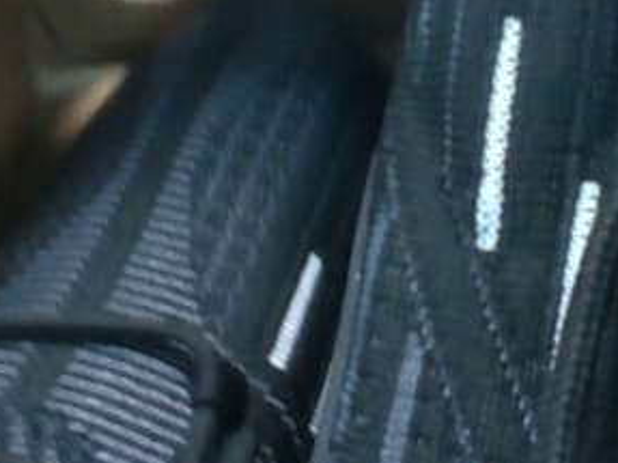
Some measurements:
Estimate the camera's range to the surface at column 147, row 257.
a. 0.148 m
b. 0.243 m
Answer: b.
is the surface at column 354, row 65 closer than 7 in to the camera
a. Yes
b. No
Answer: b.
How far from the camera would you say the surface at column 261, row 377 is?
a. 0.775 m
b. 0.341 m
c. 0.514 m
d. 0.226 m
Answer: d.
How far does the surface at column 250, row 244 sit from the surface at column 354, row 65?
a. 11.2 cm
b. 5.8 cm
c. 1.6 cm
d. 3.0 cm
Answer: b.
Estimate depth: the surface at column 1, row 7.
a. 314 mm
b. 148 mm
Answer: a.
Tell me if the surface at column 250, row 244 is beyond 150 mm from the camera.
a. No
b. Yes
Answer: b.
